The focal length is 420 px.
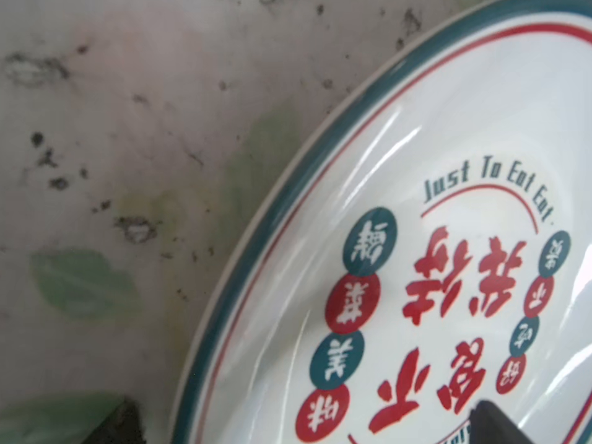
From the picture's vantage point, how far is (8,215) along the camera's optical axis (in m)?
0.07

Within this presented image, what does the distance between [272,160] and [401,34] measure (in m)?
0.04

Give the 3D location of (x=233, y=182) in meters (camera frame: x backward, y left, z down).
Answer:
(-0.093, 0.014, -0.008)

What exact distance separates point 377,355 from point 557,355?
0.11 meters

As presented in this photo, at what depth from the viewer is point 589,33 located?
0.11 m

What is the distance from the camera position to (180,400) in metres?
0.10

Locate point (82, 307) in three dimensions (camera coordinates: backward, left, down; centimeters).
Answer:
(-8.7, 4.3, 1.6)

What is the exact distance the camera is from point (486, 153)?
0.12 m

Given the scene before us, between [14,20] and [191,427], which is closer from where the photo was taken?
[14,20]

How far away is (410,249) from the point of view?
123 millimetres

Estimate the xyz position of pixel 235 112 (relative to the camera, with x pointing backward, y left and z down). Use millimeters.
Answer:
(-88, 13, -22)

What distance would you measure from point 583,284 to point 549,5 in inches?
4.89

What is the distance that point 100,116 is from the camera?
0.252ft

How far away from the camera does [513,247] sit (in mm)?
146

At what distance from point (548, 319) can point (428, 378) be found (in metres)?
0.07

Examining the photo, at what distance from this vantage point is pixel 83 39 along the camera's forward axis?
72 millimetres

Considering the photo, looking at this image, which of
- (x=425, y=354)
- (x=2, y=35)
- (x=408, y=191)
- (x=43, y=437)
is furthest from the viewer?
(x=425, y=354)

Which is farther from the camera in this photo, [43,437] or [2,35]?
[43,437]

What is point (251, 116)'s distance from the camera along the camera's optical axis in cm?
9.0

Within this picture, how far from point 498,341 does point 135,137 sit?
15.0 centimetres

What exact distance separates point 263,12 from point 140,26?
2.4 centimetres

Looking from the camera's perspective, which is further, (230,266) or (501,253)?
(501,253)

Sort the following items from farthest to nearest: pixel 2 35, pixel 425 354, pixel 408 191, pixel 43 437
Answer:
pixel 425 354 → pixel 408 191 → pixel 43 437 → pixel 2 35
